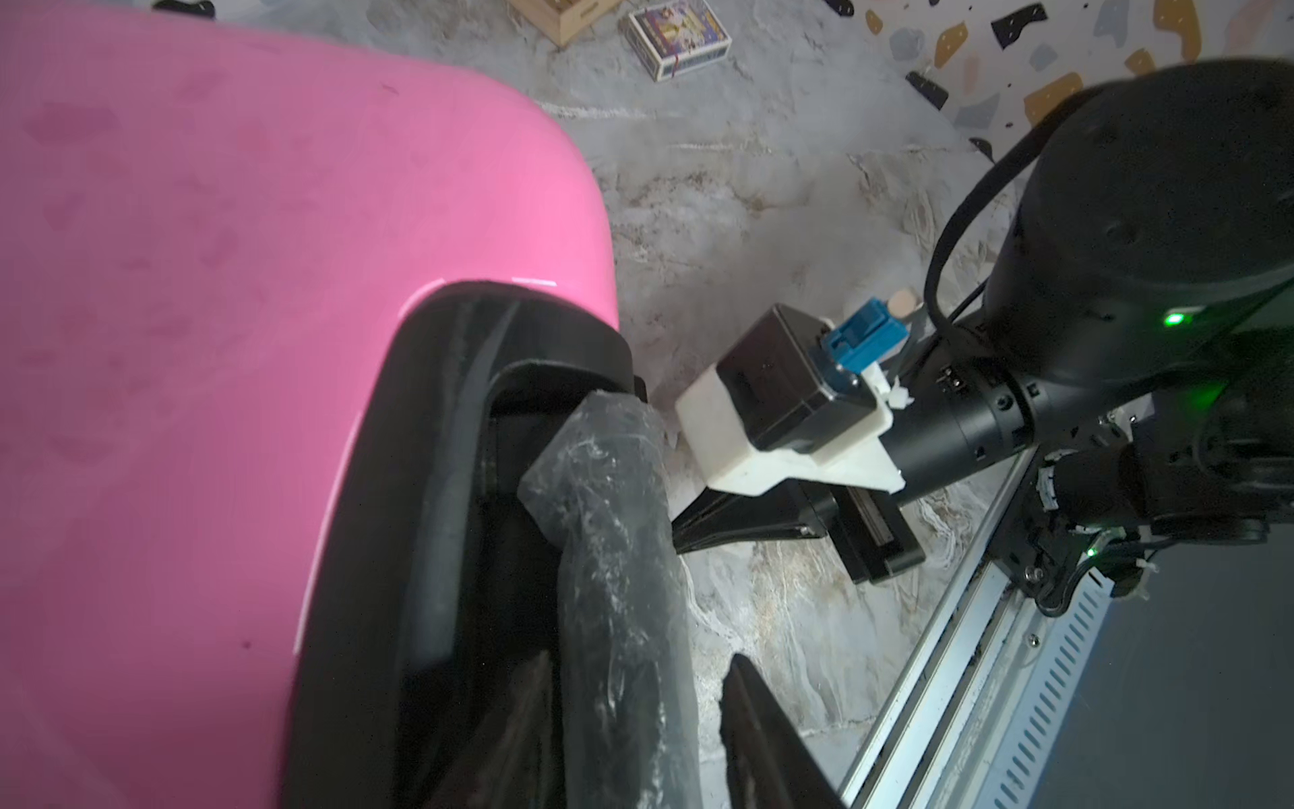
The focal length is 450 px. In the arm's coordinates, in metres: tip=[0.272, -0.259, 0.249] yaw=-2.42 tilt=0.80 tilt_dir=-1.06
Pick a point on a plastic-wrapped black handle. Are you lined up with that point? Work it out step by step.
Plastic-wrapped black handle: pixel (614, 524)
Spot straight below the gripper: (640, 674)
Gap right in the image ~ -0.006 m
Gap up in the image ~ 0.028 m
Image right, in the arm's axes = (cos(yaw), sin(yaw)) = (cos(-2.42), sin(-2.42)) = (-0.751, -0.661)
Image up, in the arm's axes = (-sin(yaw), cos(yaw)) = (0.661, -0.751)
Move = gap right * image right + gap up * image up = -0.006 * (-0.751, -0.661) + 0.028 * (0.661, -0.751) = (0.023, -0.017) m
New position = tip + move = (0.272, -0.259) + (0.023, -0.017) = (0.295, -0.276) m
Length of the move = sqrt(0.023**2 + (-0.017)**2) = 0.029 m
Lined up (within 0.02 m)? 0.029 >= 0.02, so no
